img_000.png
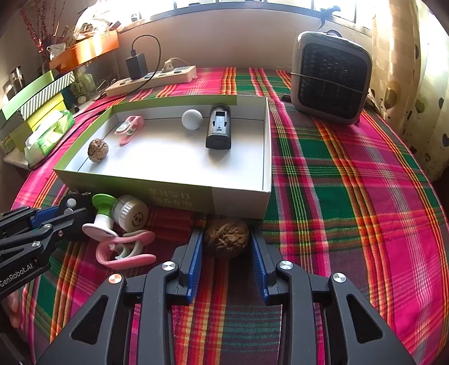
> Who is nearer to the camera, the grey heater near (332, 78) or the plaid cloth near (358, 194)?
the plaid cloth
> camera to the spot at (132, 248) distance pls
about 0.112 m
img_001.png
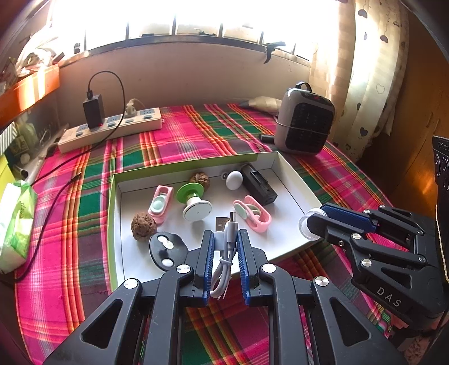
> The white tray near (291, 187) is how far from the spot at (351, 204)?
about 0.139 m
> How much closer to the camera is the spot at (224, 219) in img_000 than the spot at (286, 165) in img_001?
0.124 m
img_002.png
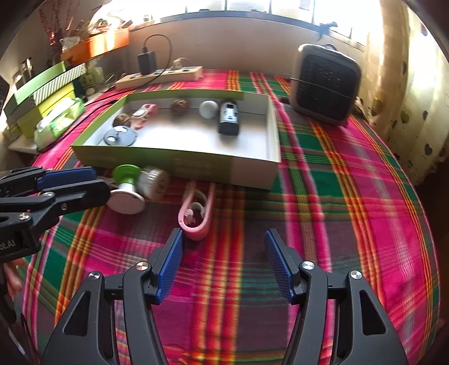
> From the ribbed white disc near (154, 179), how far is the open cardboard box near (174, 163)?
about 0.025 m
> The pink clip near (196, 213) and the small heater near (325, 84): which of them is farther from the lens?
the small heater
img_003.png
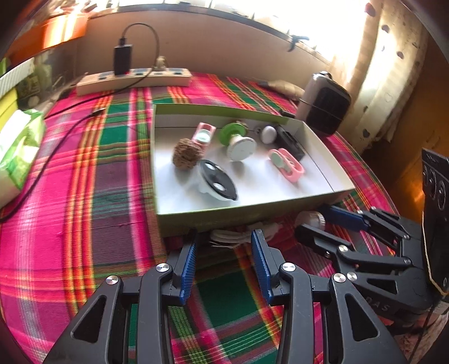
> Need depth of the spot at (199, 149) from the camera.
about 0.155 m
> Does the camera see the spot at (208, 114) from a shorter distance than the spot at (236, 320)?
no
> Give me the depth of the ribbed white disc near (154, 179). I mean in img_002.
about 0.128 m
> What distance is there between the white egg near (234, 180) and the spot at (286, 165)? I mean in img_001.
about 0.085 m
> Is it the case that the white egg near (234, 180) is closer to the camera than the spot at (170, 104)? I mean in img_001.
yes
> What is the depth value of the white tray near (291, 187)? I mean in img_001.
about 0.241 m
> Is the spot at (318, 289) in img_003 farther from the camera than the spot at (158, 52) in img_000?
no
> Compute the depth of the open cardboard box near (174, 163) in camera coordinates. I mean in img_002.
about 0.145 m
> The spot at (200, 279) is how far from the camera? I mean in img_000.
about 0.108 m
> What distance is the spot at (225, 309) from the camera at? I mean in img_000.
about 0.093 m
